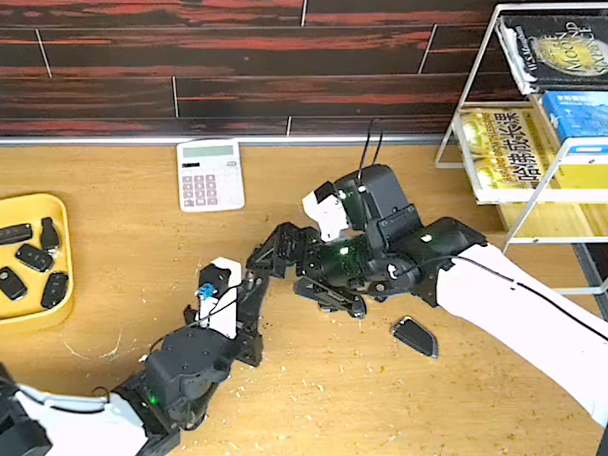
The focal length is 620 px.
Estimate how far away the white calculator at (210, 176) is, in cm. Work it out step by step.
Endpoints: (180, 177), (241, 174)
Actual size ≈ 11.5 cm
Size in the image = √((241 − 180)² + (177 − 174)²) = 61 px
Distance = focal length × actual size / size in the image = 620 × 11.5 / 61 = 116.9 cm
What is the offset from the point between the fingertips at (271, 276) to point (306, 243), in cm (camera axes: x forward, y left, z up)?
-9.2, -3.4, 5.0
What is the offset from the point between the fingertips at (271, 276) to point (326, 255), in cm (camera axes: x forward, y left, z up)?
-9.8, -5.6, 3.6
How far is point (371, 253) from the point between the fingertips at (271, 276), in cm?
17.9
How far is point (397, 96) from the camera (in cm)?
119.0
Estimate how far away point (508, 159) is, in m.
0.945
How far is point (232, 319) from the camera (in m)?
0.728
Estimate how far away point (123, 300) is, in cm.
101.3
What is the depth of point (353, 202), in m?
0.668
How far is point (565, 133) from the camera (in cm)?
75.9
